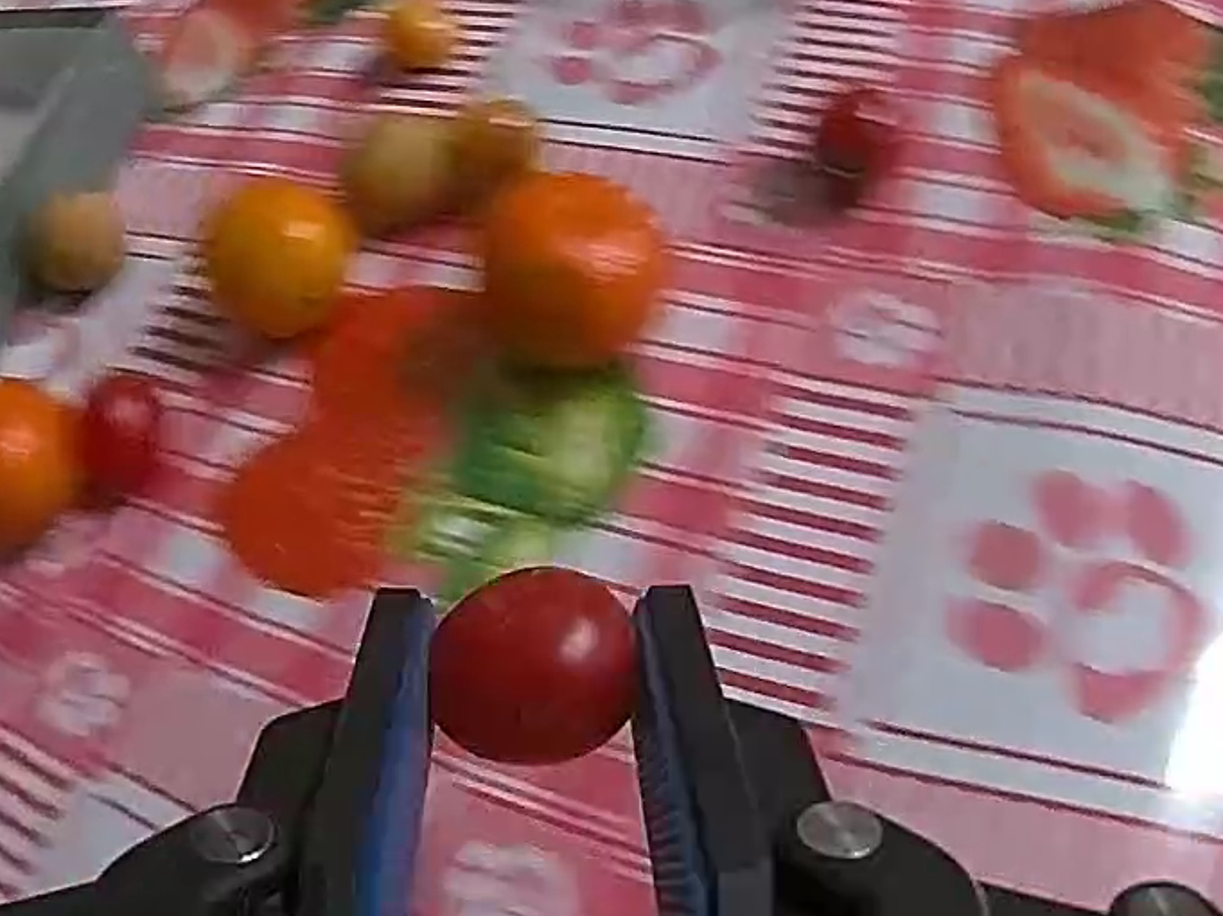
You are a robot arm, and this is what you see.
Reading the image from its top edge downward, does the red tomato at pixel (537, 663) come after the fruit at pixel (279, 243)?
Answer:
Yes
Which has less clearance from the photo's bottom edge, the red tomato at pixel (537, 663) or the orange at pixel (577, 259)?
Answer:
The red tomato
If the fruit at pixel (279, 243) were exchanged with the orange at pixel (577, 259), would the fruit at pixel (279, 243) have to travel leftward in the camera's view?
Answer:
No
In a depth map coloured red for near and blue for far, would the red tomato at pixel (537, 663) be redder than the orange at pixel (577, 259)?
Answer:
Yes
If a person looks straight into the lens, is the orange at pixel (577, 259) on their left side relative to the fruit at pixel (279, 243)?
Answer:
Yes
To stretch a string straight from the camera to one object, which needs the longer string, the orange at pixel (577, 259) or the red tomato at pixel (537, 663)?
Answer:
The orange
